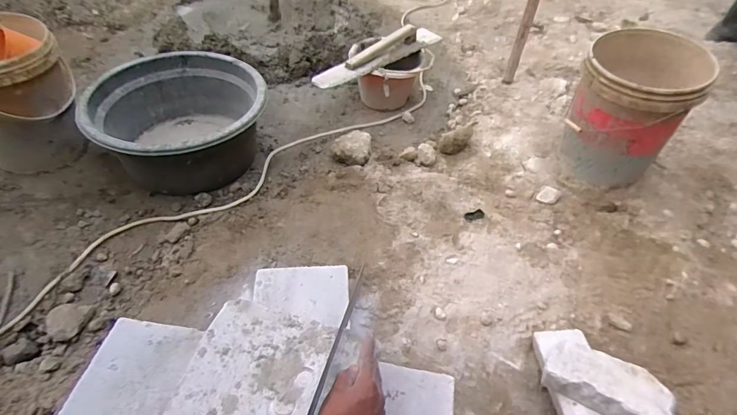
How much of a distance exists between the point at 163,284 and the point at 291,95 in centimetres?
95.0

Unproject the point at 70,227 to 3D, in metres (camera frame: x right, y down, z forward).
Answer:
(-0.846, 0.056, 1.182)

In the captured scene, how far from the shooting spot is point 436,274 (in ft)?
3.347

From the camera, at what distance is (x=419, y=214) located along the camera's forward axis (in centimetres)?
116.7

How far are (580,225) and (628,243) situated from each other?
0.124m

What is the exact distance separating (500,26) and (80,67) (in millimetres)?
1908

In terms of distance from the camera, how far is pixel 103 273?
3.501ft

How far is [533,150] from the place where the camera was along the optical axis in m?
1.387

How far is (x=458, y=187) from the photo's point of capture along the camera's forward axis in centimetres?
126.0

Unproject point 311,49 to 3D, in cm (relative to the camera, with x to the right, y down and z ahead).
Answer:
(-23.3, -65.1, 172.0)

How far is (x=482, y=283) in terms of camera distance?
39.59 inches

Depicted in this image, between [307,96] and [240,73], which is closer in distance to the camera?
[240,73]

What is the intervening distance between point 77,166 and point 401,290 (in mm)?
1126

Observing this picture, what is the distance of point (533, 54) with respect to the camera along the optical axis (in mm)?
1955

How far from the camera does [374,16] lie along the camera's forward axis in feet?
7.432

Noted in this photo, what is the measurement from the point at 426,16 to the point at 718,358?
2.028m

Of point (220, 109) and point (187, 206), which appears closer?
point (187, 206)

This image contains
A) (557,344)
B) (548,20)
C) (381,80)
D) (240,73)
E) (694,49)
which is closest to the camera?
(557,344)

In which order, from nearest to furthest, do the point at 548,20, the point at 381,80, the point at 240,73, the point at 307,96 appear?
the point at 240,73, the point at 381,80, the point at 307,96, the point at 548,20

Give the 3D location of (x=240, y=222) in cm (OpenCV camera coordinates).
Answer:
(-35.5, 4.0, 115.8)

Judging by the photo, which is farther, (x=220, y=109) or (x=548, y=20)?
(x=548, y=20)

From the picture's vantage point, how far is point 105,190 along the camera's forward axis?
4.196 feet

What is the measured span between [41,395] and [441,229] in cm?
95.1
